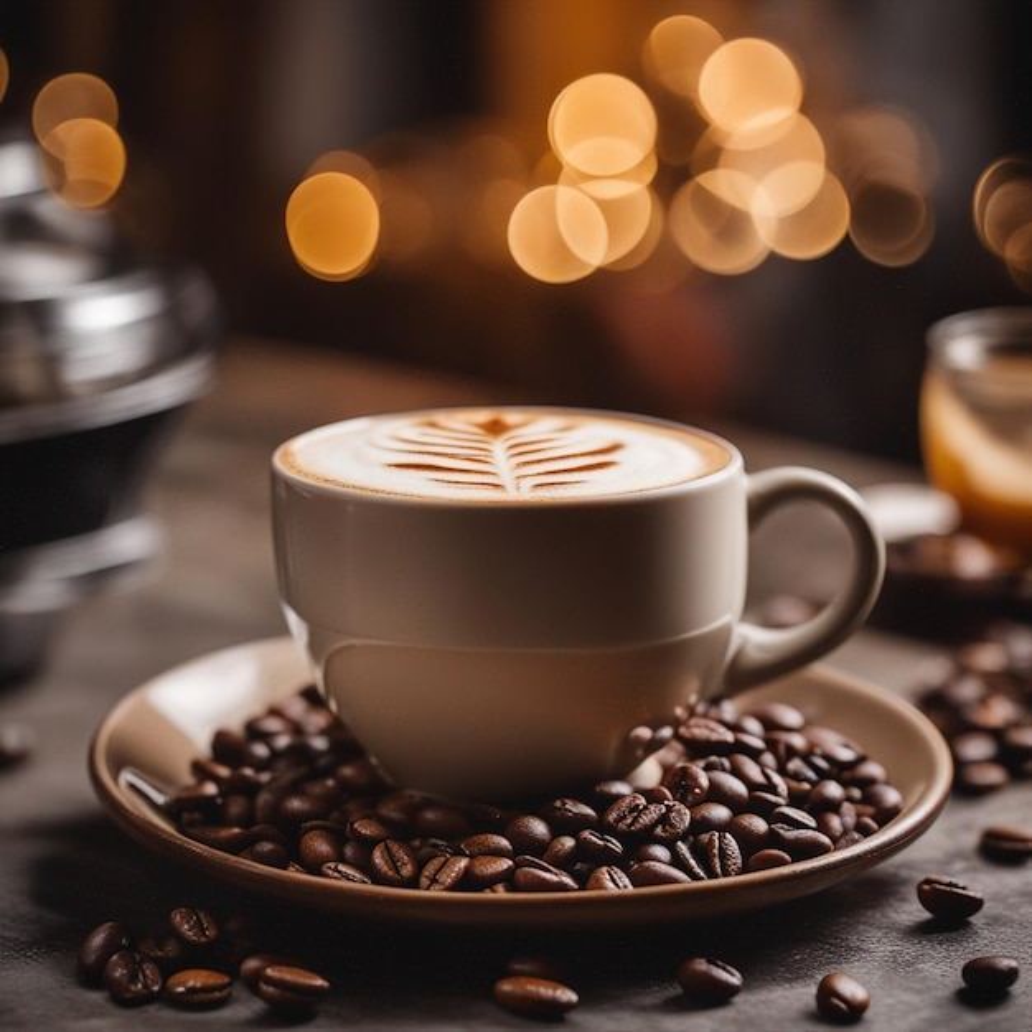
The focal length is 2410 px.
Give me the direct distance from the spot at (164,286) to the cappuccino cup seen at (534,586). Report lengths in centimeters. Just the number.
19.2
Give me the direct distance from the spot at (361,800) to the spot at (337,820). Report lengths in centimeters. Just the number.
1.1
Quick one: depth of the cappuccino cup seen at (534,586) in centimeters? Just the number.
41.4
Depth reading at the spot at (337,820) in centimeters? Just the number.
42.7
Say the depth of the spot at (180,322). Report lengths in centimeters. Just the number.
57.8
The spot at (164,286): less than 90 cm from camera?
yes
